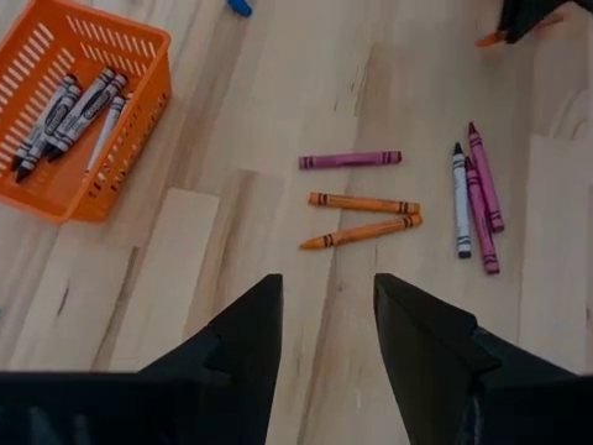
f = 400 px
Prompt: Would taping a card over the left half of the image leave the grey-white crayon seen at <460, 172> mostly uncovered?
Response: yes

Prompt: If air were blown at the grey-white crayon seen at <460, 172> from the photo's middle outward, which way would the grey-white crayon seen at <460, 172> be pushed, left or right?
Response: right

